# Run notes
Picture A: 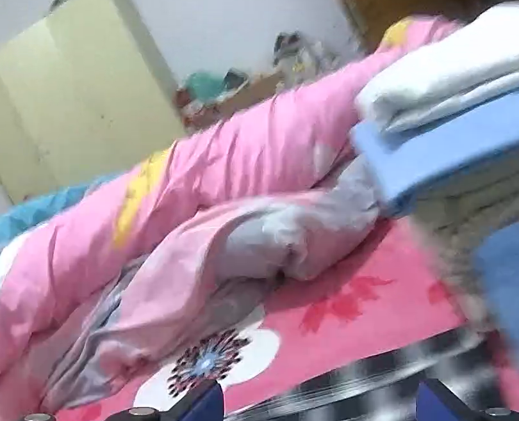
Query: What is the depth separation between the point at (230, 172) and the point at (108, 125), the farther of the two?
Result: 163 cm
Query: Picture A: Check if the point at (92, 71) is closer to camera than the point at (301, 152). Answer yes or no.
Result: no
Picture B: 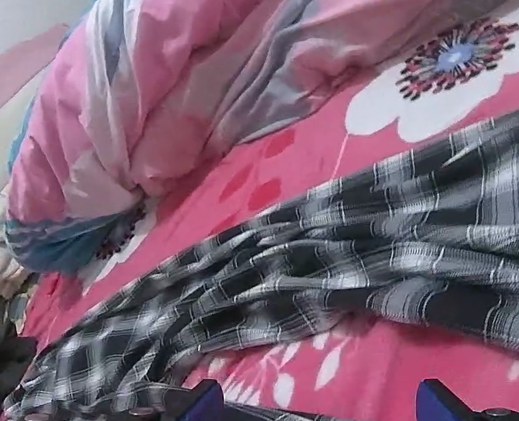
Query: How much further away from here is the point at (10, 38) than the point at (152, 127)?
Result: 92 cm
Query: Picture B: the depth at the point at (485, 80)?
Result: 35 cm
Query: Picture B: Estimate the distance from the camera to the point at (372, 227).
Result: 27 cm
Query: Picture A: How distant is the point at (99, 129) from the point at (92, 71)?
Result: 29 cm
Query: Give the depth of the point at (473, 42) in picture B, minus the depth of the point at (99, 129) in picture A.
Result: -185 cm
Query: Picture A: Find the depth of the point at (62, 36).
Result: 211 cm
